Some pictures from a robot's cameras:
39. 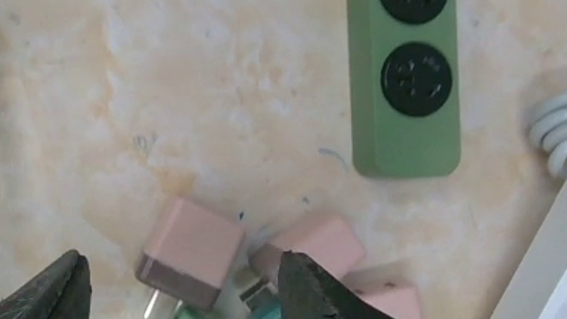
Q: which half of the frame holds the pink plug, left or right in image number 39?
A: left
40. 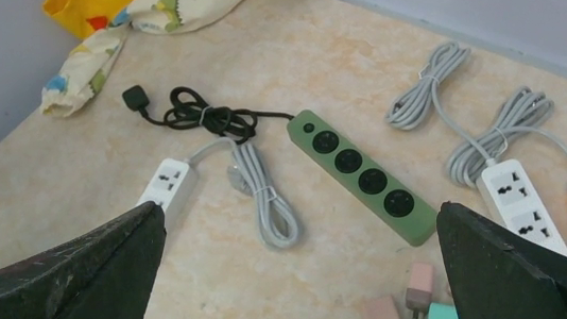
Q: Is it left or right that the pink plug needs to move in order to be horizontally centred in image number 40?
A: left
